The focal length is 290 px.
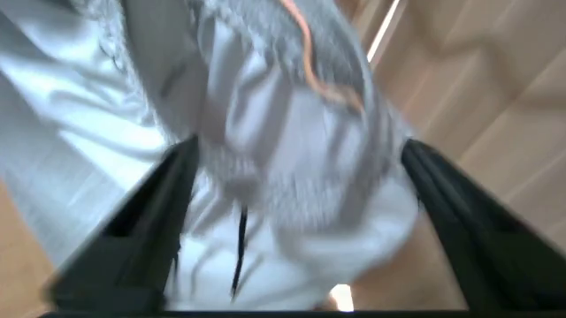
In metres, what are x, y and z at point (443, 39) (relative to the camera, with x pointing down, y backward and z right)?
(-0.212, -0.502, 0.288)

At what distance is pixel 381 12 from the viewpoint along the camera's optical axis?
0.57 m

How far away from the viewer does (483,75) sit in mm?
488

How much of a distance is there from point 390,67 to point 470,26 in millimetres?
154

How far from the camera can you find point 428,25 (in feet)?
1.67

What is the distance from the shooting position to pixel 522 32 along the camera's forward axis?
429 mm

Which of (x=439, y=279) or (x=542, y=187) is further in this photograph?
(x=439, y=279)

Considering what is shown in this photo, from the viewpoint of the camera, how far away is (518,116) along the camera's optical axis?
0.48m

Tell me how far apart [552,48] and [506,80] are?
0.07 meters

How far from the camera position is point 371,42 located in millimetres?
603

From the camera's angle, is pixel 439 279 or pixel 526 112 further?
pixel 439 279

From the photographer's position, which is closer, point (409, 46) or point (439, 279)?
point (409, 46)

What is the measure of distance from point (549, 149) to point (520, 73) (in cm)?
13.8

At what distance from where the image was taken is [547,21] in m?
0.41

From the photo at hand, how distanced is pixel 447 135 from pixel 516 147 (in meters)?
0.12

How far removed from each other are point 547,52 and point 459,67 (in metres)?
0.12

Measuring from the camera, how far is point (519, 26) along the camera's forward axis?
0.43 metres

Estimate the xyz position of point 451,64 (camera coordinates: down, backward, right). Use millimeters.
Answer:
(-172, -514, 309)

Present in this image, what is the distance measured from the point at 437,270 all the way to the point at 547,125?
44.6 cm

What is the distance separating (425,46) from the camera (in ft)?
1.73

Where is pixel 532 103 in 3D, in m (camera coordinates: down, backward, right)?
(-0.089, -0.457, 0.407)
